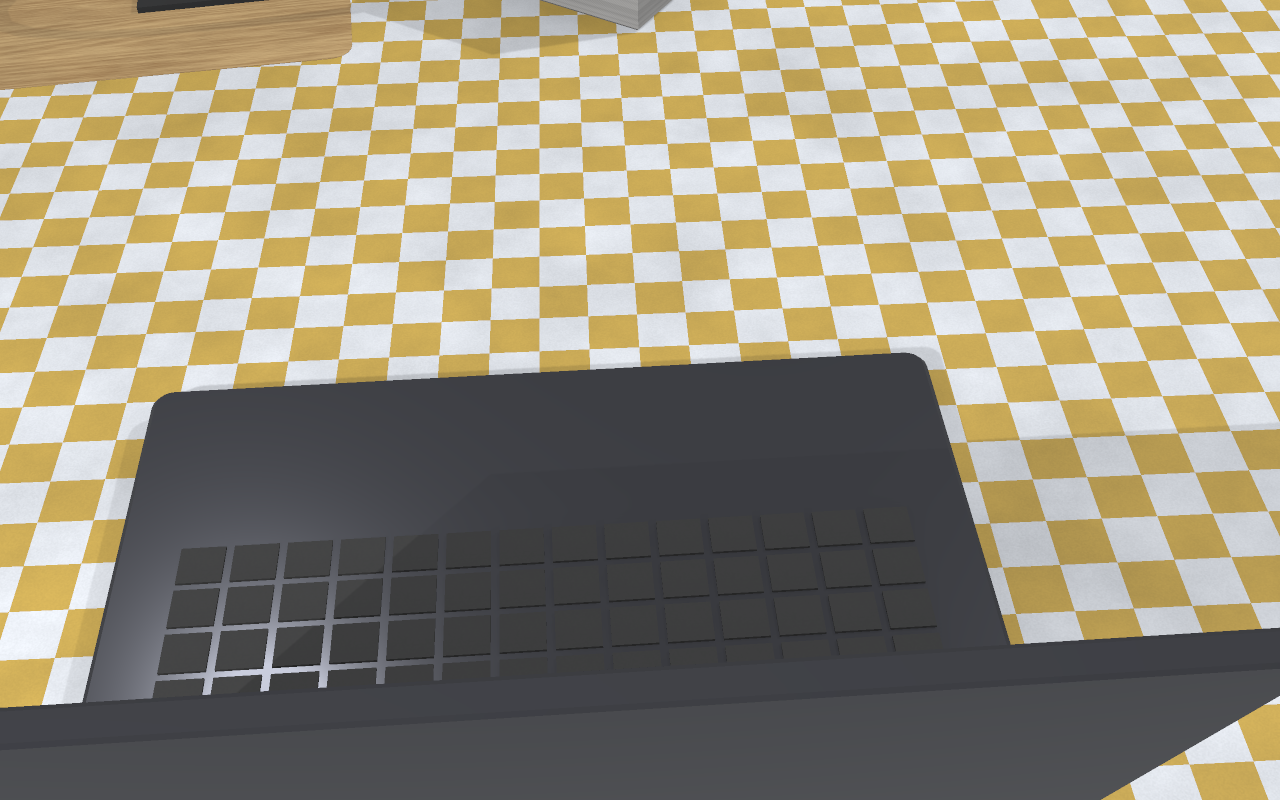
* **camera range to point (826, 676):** 282 mm.
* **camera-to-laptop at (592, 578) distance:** 522 mm.
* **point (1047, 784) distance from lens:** 391 mm.
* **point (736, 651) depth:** 499 mm.
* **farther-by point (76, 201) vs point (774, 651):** 203 mm.
